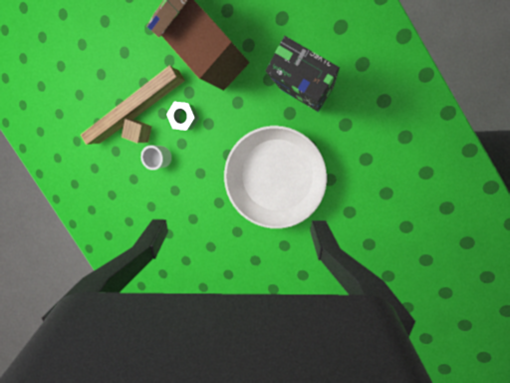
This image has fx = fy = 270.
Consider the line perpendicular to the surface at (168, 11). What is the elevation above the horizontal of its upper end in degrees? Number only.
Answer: 53
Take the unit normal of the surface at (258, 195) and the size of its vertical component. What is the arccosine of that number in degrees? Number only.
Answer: 1
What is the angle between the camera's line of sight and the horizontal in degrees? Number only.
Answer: 73
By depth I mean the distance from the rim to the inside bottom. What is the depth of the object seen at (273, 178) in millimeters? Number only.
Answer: 27
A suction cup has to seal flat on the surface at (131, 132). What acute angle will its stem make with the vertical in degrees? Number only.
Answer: 0
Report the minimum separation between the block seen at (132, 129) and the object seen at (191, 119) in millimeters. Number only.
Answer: 37
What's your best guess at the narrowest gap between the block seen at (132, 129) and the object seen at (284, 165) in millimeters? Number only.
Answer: 126
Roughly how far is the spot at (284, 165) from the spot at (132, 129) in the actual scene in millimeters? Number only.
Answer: 204
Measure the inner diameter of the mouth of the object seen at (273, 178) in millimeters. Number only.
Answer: 118
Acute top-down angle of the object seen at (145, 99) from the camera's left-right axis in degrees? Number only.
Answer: 30
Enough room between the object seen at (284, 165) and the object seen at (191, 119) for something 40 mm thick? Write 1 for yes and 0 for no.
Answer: 1
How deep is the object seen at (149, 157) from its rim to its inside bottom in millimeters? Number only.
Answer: 18
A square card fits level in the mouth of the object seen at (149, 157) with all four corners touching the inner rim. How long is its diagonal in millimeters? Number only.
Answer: 27
